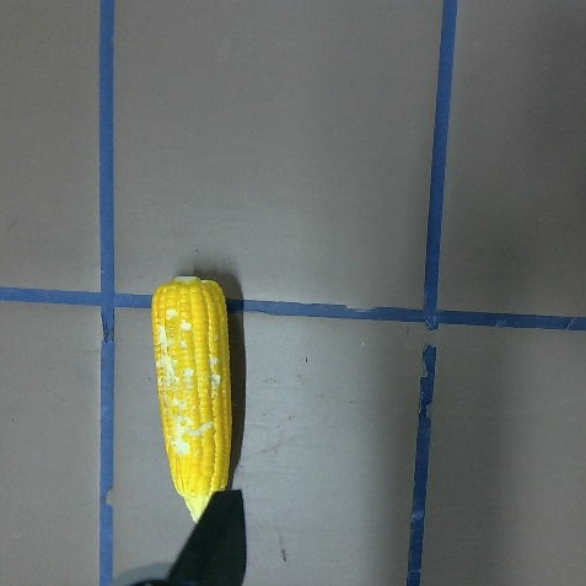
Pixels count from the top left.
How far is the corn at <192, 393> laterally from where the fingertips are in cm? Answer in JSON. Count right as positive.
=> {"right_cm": -13.3}
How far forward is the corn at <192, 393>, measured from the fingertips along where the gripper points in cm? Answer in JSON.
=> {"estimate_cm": 22.0}
